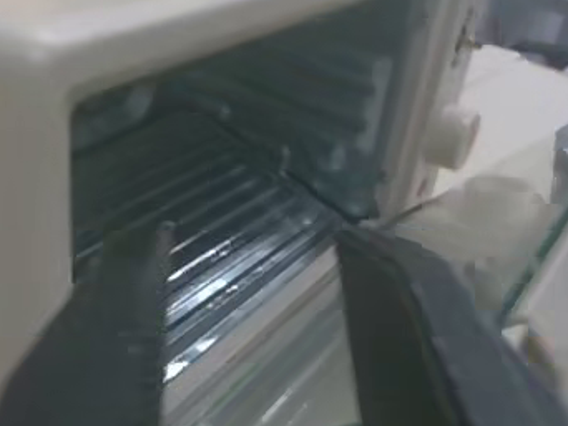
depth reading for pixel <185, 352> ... 25.5 cm
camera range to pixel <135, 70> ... 14.0 cm
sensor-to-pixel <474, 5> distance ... 30.9 cm
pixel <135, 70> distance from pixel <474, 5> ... 21.7 cm
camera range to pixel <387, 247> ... 8.3 cm
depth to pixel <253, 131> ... 39.8 cm
